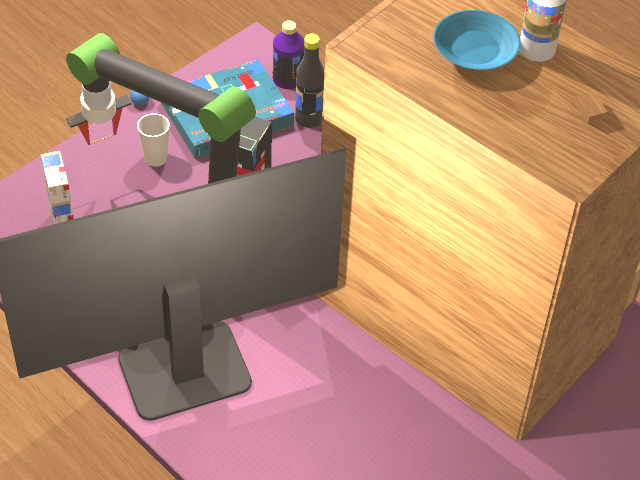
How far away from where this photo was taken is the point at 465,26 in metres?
2.425

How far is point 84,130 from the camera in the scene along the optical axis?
9.607 feet

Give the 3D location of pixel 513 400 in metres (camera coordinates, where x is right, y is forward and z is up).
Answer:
(0.343, 2.634, -0.285)

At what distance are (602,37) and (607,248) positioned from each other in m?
2.448

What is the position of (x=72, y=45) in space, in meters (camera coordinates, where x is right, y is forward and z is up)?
(-0.778, 4.666, 0.611)

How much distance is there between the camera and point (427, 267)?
2.571 m

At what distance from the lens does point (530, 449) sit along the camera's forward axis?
2.694m

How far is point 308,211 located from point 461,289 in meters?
0.294

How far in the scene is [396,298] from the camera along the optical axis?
2701mm

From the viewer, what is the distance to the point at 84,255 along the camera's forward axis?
241.8 cm

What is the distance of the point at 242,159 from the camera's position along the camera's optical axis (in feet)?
9.696

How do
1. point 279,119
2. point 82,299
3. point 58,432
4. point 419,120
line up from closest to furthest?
point 419,120 < point 82,299 < point 279,119 < point 58,432

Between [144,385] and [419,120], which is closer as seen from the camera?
[419,120]

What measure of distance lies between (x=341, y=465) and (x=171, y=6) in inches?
97.86

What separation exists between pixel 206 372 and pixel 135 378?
5.18 inches

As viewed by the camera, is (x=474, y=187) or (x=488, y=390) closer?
(x=474, y=187)

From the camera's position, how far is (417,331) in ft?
8.920
